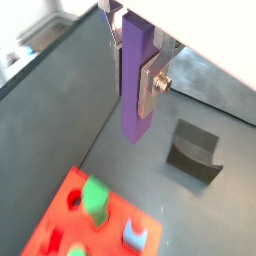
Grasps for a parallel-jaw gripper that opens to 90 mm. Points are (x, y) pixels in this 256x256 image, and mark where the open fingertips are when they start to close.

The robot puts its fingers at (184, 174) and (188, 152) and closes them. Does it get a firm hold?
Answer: Yes

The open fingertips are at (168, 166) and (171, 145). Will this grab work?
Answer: No

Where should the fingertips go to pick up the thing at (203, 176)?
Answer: [[193, 178], [199, 158]]

